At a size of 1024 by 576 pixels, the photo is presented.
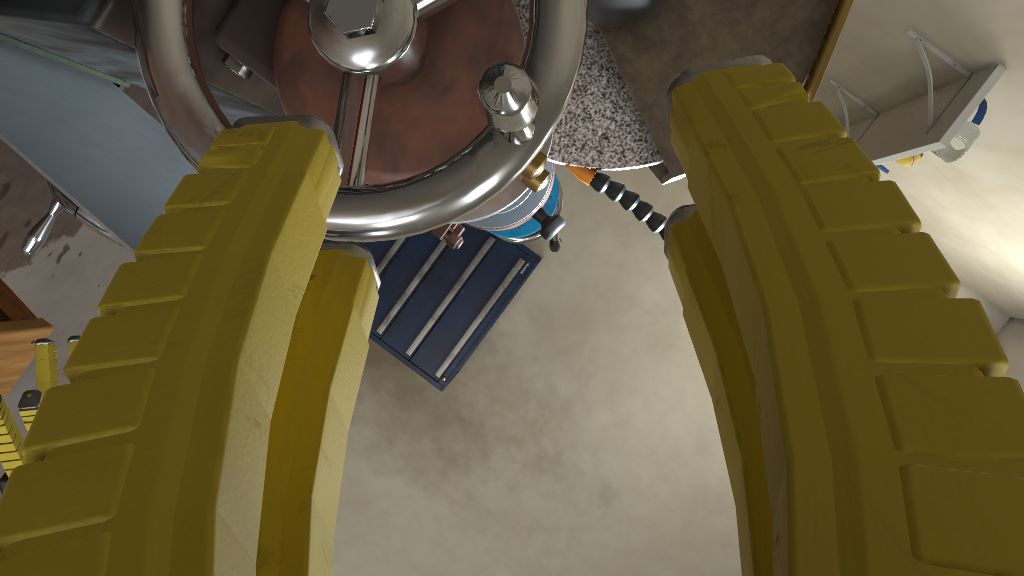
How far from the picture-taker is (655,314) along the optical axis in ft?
11.102

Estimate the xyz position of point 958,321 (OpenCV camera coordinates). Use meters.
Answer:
(0.047, 0.004, 0.078)

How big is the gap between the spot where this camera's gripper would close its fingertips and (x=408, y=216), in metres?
0.085

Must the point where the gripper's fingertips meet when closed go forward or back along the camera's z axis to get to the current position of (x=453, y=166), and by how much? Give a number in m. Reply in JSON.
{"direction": "forward", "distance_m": 0.078}

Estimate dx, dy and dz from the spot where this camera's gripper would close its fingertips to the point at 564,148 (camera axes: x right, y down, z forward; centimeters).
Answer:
(4.1, -9.2, 42.8)

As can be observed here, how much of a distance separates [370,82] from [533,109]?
8.2cm

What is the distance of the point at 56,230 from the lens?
5.886ft

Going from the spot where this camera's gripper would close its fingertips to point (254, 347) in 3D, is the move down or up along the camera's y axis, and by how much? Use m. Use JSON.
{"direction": "down", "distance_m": 0.025}

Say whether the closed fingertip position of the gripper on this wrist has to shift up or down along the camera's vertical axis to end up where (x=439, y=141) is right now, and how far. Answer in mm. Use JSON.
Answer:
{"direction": "up", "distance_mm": 40}

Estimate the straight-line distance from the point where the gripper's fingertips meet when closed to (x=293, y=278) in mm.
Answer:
49

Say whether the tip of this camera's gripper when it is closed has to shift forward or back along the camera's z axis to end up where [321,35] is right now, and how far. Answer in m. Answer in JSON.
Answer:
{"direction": "forward", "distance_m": 0.088}

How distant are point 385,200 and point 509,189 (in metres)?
0.205

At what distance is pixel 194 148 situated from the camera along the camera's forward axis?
0.748ft

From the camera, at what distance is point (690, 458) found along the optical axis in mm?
3408

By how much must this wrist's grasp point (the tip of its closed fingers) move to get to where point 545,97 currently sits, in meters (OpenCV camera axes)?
(0.010, -0.040, 0.074)

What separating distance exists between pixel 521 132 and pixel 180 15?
0.379 feet

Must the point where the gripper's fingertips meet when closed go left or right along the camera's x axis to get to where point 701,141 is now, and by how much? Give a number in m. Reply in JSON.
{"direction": "right", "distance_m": 0.030}

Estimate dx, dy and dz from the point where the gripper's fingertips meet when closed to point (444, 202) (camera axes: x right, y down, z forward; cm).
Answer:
(-2.0, -0.9, 7.8)

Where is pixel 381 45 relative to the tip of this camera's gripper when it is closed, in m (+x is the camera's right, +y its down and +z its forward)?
(-0.041, -0.059, 0.086)

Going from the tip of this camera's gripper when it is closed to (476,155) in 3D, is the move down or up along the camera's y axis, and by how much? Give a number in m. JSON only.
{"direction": "up", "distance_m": 0.023}
